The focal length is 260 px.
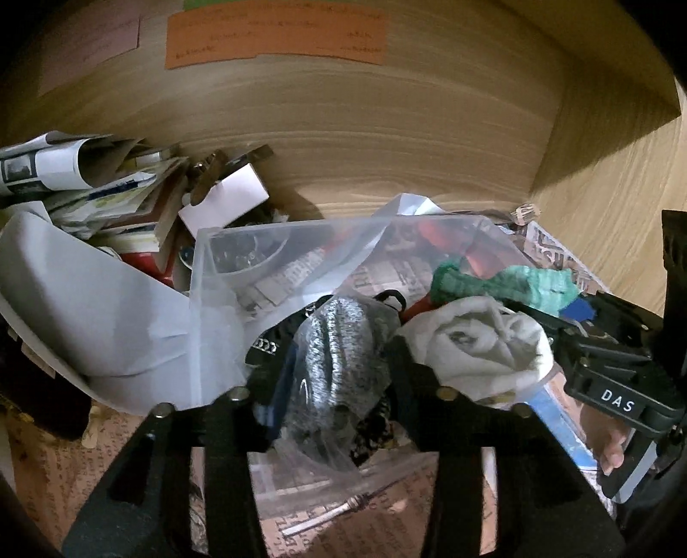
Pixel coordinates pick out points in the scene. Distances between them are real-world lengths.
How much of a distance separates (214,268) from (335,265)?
0.11 m

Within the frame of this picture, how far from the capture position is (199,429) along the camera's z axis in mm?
67

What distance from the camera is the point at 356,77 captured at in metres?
0.20

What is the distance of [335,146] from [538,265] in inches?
12.69

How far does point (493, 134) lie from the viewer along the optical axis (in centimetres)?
27.7

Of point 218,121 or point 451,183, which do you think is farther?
point 451,183

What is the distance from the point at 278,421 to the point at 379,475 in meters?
0.10

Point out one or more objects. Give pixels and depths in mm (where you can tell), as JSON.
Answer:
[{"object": "white curved sheet", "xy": [86, 309]}, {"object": "small white box", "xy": [227, 198], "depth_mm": 185}, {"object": "clear plastic bin", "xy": [223, 274]}, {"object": "orange note", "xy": [275, 34]}, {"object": "plastic bag", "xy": [343, 351], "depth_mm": 112}, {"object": "white rolled sock", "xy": [480, 348], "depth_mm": 117}]

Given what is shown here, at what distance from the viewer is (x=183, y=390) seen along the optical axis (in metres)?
0.15

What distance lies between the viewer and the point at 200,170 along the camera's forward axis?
0.20 m

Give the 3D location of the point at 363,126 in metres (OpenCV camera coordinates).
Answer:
(0.021, -0.157, 0.244)

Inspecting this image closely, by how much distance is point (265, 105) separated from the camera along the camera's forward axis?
0.20 meters

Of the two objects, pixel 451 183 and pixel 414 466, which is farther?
pixel 451 183

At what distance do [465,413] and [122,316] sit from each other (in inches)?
8.12

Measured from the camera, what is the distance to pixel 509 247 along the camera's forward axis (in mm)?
208

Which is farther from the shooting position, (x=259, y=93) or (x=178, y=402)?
(x=259, y=93)

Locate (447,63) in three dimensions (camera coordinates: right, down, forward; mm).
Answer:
(115, -235, 201)

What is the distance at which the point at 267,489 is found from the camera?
0.375 ft
